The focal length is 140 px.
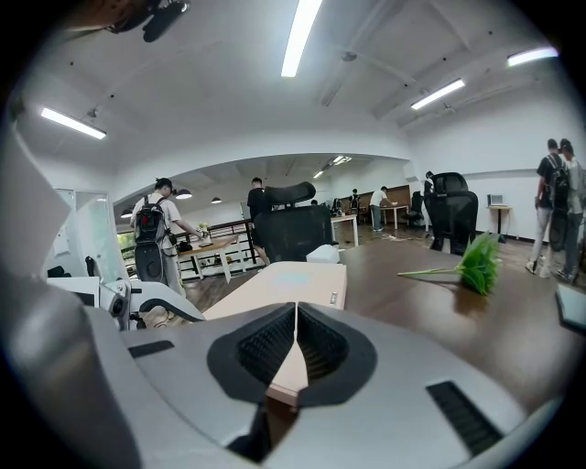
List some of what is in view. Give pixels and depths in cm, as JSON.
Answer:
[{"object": "folder", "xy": [294, 280], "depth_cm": 34.0}]

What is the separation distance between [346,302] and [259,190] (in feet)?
7.132

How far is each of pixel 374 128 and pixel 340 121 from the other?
102.4 centimetres

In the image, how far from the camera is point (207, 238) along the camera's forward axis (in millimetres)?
1787

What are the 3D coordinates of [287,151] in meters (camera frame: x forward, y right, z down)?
(2.467, -0.153, -1.634)

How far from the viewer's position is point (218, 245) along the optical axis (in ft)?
4.984

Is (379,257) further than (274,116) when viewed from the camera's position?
No

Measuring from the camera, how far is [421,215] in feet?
10.210

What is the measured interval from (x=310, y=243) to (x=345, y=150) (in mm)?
2797

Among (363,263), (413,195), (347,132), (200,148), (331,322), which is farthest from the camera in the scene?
(413,195)

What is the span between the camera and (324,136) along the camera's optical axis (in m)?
2.553

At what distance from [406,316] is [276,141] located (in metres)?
3.019

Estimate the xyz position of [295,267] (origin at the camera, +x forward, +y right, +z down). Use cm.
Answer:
(41.1, -0.1, 9.7)

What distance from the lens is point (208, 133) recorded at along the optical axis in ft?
6.877

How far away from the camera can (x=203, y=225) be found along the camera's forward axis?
175.9cm

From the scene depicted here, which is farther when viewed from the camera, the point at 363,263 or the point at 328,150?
the point at 328,150

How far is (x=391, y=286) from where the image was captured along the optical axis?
311mm

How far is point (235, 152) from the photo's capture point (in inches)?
89.59
